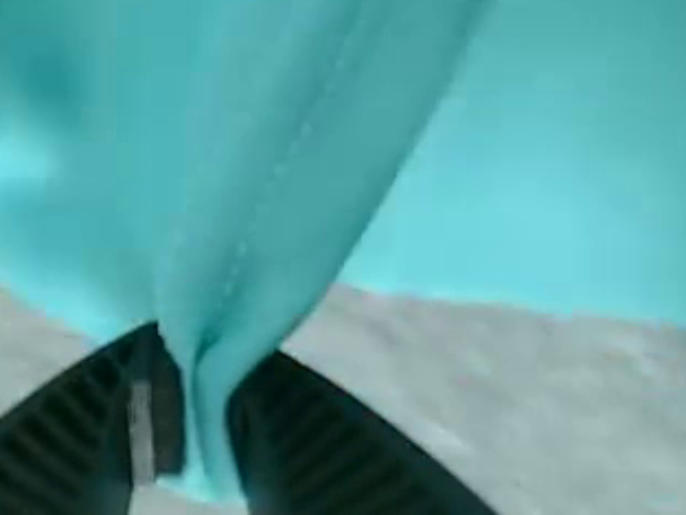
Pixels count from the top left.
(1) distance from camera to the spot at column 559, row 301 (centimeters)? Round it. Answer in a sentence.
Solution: The camera sees the spot at column 559, row 301 at a depth of 22 cm.
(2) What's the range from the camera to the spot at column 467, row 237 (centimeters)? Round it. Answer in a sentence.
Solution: From where the picture was taken, the spot at column 467, row 237 is about 20 cm away.
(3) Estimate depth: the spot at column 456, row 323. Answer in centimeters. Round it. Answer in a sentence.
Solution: The estimated depth of the spot at column 456, row 323 from the camera is 23 cm.
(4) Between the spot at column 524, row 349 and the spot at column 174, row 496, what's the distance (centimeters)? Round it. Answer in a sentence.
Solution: As the crow flies, the spot at column 524, row 349 to the spot at column 174, row 496 is 9 cm.
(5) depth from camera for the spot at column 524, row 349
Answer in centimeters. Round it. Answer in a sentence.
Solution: Seen from the camera, the spot at column 524, row 349 lies at a depth of 23 cm.
